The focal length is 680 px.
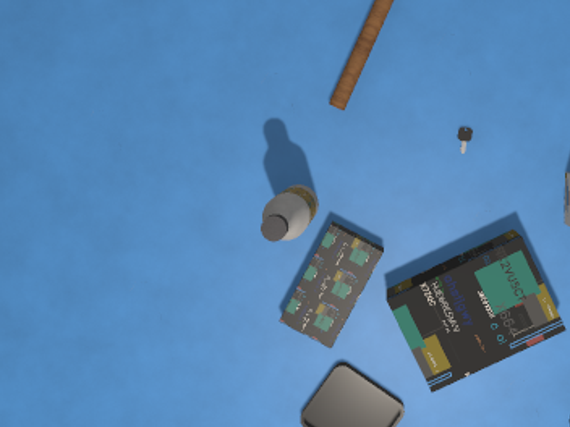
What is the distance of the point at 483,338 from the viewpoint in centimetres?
94.3

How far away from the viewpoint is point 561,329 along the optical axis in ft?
3.033

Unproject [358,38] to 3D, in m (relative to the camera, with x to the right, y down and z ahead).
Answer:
(0.106, -0.253, 0.958)

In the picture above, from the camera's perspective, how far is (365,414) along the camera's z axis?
41.28 inches

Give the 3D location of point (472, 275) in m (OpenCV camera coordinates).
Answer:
(0.263, 0.088, 0.933)

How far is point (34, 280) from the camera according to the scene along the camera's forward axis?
1097mm

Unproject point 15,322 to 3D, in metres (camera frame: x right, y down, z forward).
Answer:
(-0.407, 0.165, 1.111)

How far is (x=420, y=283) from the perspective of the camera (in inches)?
37.36

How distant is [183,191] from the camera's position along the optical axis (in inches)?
41.14

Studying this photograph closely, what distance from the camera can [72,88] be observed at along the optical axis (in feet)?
3.439

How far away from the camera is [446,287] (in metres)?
0.940

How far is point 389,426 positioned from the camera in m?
1.045
